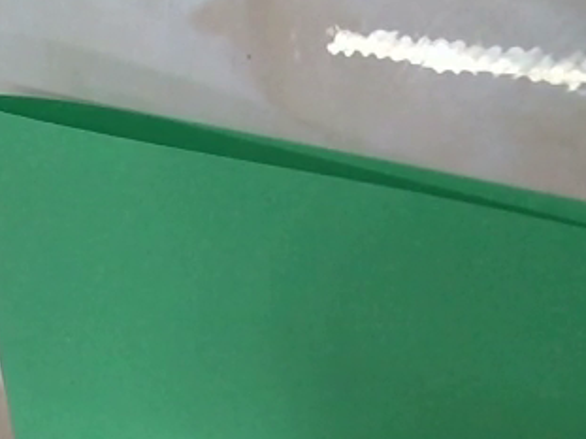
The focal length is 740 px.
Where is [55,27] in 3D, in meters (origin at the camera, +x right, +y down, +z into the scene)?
(-0.029, -0.024, 0.100)

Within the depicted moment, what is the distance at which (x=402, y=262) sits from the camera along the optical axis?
2.90 inches

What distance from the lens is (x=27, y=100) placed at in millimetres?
107

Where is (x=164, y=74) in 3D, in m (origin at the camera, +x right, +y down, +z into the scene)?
(-0.014, -0.016, 0.090)

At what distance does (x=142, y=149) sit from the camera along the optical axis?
0.300 ft

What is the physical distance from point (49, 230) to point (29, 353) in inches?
0.95

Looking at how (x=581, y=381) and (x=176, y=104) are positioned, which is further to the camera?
(x=176, y=104)

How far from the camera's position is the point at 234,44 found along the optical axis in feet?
0.272

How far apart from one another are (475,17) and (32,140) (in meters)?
0.063

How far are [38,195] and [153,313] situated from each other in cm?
2.4

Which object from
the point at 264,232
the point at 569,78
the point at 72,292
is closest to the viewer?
the point at 569,78

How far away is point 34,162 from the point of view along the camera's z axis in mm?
105

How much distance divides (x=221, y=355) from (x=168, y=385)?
0.040 feet

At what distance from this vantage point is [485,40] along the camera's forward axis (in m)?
0.065

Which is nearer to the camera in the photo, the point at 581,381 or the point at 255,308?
the point at 581,381

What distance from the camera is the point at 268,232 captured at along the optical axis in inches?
3.27

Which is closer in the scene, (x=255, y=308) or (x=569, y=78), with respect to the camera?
(x=569, y=78)

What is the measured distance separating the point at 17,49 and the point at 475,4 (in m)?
0.066

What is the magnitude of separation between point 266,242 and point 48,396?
0.057m

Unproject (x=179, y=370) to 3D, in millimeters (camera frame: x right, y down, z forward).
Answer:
(-15, 20, 98)

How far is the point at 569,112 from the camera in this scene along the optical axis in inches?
2.43

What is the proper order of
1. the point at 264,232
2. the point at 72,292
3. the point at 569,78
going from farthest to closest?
the point at 72,292 > the point at 264,232 > the point at 569,78

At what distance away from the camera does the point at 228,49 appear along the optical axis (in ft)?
0.274
